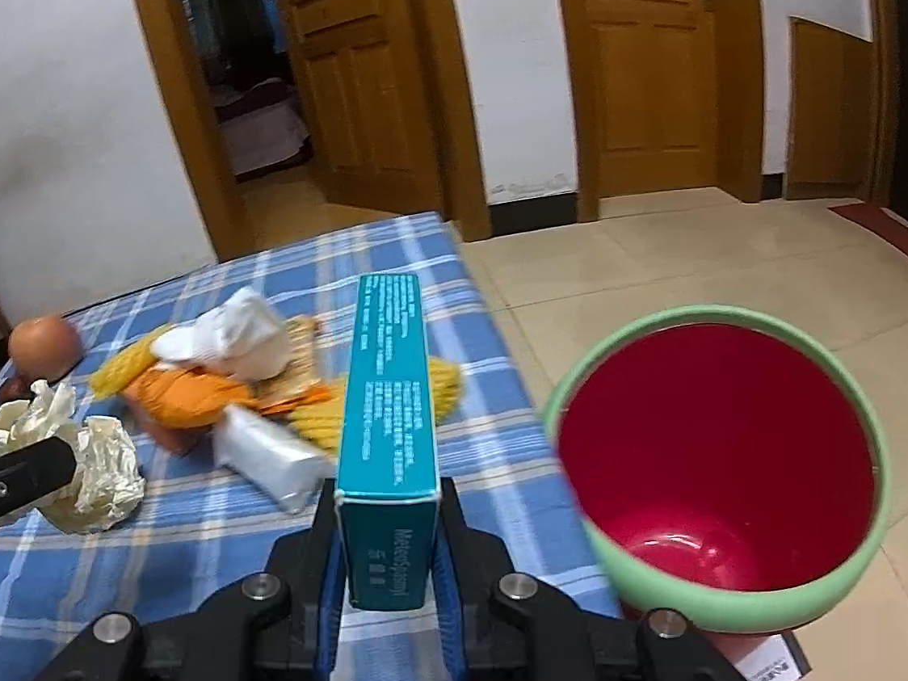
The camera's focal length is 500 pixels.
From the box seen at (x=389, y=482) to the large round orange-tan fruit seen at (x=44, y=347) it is 45cm.
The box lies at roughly 9cm from the camera.
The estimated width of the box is 2cm.
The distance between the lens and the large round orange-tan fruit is 39cm.
